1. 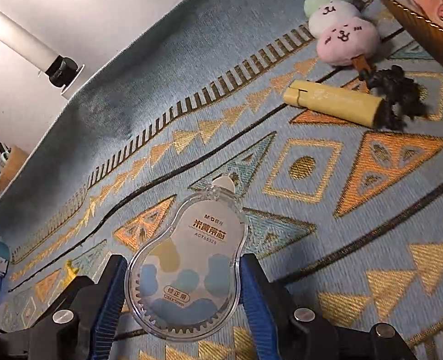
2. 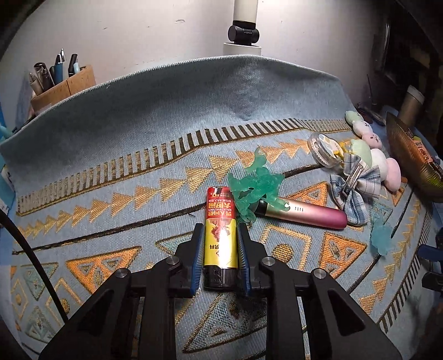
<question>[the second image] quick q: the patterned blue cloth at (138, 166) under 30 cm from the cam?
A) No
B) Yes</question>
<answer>B)</answer>
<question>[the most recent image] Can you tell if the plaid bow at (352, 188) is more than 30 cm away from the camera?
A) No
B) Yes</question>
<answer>A)</answer>
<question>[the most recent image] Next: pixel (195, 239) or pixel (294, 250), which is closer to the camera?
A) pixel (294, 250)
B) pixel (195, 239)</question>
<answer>B)</answer>
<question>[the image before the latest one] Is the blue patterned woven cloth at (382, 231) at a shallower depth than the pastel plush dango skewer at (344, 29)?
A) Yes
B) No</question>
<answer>A)</answer>
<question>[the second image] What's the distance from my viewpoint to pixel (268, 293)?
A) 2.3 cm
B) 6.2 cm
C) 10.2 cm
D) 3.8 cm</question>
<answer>B)</answer>
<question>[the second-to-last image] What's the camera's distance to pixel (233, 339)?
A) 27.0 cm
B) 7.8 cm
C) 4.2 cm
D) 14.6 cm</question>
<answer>D)</answer>
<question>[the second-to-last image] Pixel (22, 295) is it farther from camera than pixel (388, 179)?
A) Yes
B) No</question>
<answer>A)</answer>
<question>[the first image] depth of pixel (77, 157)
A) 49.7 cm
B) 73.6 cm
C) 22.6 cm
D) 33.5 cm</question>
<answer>D)</answer>
